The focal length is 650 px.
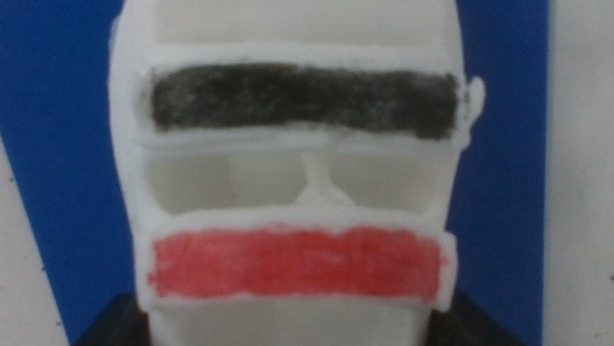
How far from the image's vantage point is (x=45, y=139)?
0.425 feet

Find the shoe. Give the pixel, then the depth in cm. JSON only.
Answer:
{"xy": [297, 135], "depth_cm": 8.8}

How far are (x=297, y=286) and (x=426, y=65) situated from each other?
0.04 meters

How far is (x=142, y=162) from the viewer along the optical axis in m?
0.09

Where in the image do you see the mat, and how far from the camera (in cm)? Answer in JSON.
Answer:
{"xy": [26, 63], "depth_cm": 12.3}

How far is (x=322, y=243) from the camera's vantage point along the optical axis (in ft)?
0.28

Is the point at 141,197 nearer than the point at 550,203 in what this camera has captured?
Yes

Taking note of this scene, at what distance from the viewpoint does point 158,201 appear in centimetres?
9.0

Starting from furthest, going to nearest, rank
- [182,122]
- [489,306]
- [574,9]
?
[489,306], [574,9], [182,122]

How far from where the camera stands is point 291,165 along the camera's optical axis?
89mm

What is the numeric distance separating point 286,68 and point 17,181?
7.6 cm

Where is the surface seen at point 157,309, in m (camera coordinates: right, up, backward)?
(-0.021, -0.019, -0.088)

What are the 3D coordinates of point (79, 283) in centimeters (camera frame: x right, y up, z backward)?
(-5.1, -2.5, -14.4)

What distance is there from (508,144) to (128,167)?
0.263ft

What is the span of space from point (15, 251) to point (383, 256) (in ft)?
0.30

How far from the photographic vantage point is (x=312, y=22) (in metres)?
0.09

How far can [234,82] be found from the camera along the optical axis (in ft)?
0.28

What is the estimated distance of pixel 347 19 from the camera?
0.295 ft

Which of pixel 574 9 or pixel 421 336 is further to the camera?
pixel 574 9
